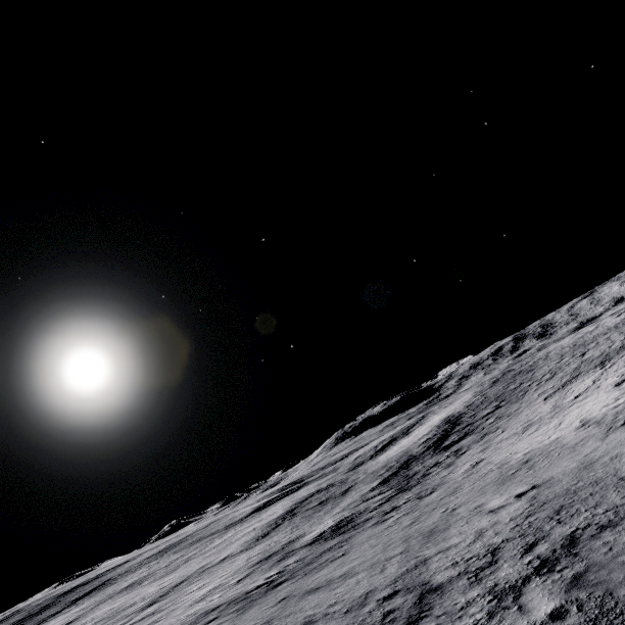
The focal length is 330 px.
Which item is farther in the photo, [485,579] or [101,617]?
[101,617]

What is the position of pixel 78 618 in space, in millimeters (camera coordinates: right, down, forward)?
(-25384, 33243, 35572)

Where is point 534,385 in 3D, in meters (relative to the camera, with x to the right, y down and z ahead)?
(21.69, 7.19, 31.80)

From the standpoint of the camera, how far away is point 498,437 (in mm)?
23081

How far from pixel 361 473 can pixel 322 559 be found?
78.0 ft

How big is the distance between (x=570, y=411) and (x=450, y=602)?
17400 mm

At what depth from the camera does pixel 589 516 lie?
351 inches

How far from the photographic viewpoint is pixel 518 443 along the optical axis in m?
19.3

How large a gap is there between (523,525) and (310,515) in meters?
22.4

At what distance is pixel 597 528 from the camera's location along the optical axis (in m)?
8.23

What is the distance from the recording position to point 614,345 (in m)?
29.1

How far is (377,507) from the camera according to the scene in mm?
21168

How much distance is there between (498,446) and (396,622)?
1596cm

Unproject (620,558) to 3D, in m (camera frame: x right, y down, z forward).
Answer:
(6.57, 5.25, 6.95)

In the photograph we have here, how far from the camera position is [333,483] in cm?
4073

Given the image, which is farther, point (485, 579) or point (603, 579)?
point (485, 579)

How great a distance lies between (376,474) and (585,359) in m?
22.3

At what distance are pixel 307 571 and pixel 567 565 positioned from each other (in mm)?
11296

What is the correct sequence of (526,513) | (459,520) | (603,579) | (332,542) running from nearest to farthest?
(603,579)
(526,513)
(459,520)
(332,542)

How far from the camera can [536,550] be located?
8.54 meters

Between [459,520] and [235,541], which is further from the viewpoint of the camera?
[235,541]

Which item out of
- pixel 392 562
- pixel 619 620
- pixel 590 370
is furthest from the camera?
pixel 590 370

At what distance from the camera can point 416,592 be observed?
9.26 meters
